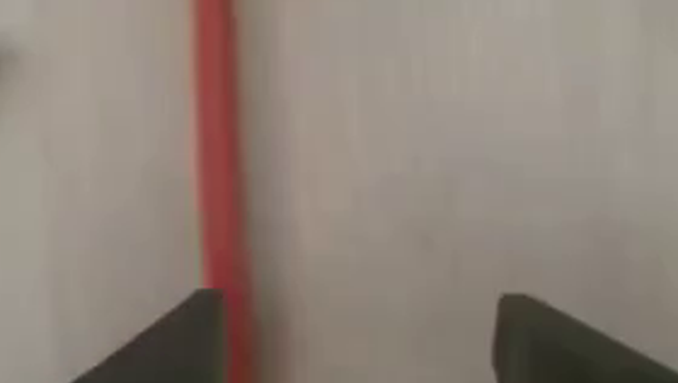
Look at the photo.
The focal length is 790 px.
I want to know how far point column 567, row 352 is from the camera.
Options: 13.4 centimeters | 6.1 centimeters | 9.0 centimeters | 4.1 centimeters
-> 9.0 centimeters
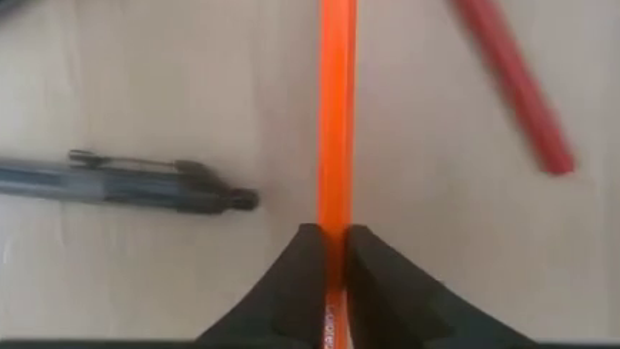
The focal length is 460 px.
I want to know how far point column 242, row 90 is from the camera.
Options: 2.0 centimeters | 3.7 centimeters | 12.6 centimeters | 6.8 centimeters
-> 12.6 centimeters
